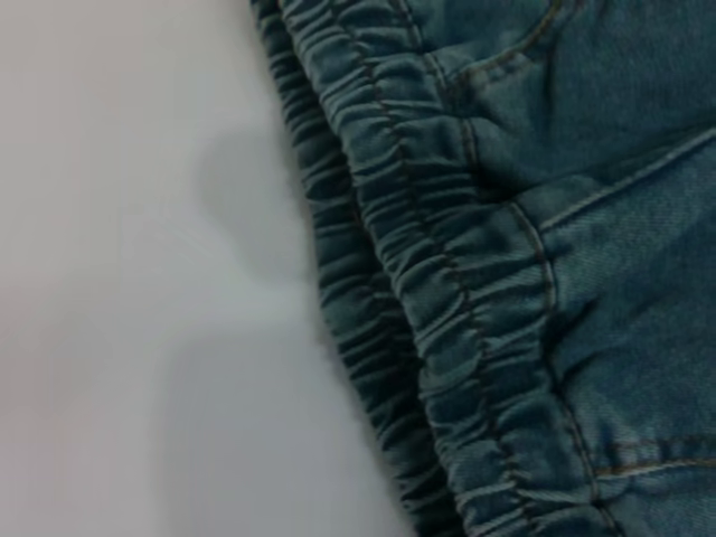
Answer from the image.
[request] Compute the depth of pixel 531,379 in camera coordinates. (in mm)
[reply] Approximately 204mm
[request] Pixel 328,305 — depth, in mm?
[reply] Approximately 220mm
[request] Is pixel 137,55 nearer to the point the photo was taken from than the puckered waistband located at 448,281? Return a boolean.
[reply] False
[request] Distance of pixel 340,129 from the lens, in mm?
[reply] Approximately 217mm
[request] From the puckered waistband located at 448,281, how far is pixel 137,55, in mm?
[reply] Approximately 134mm
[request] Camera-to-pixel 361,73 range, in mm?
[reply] Approximately 225mm
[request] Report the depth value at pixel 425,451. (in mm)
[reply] Approximately 208mm
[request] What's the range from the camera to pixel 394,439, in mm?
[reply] Approximately 209mm
